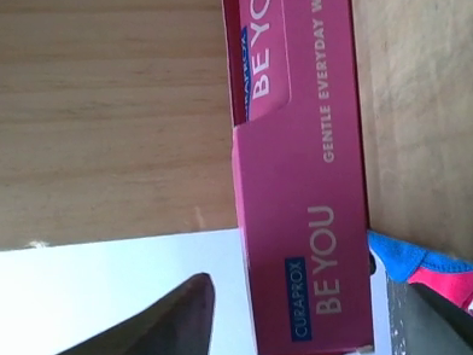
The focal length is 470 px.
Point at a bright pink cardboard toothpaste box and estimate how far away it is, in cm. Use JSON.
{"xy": [297, 153], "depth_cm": 12.1}
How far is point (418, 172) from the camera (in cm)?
8.6
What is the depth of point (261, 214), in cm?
12.3
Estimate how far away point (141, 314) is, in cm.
10.9
